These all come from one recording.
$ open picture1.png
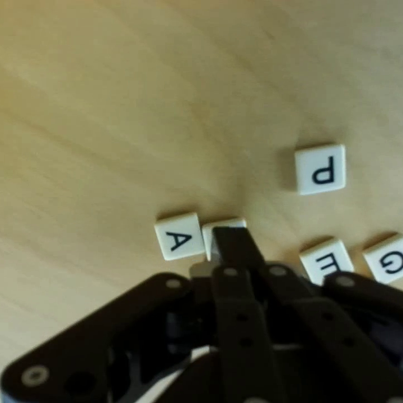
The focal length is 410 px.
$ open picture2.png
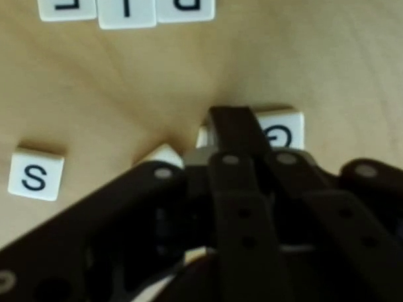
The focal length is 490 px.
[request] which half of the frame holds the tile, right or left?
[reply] Left
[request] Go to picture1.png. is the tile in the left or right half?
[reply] Right
